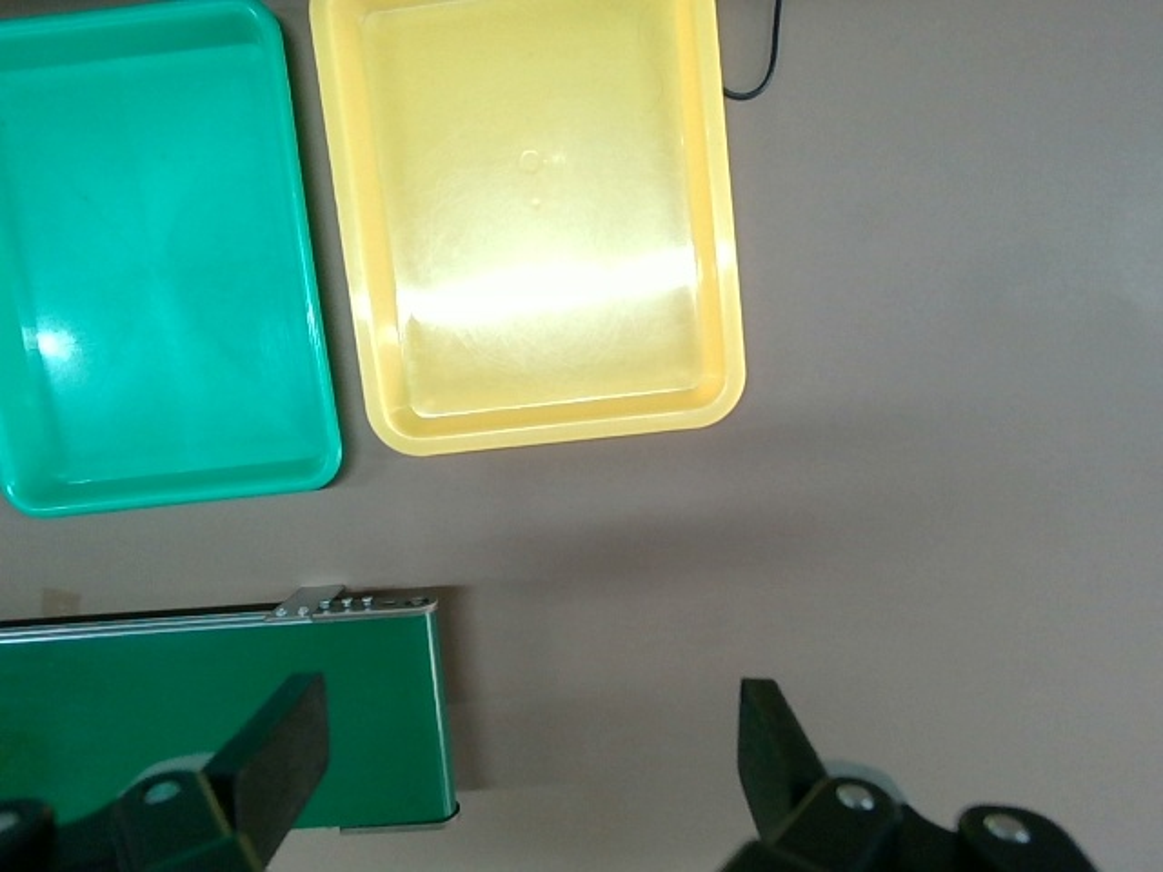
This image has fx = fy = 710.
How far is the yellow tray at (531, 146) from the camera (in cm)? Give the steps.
Physical size ≈ 26.3 cm
Opposite edges: (341, 230), (729, 195)
Size in pixels = √((729 − 341)² + (230 − 195)²) = 390 px
Depth = focal length × physical size / size in pixels = 710 × 26.3 / 390 = 47.9 cm
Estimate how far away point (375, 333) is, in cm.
48.8
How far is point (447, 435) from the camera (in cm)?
49.7
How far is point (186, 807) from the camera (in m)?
0.10
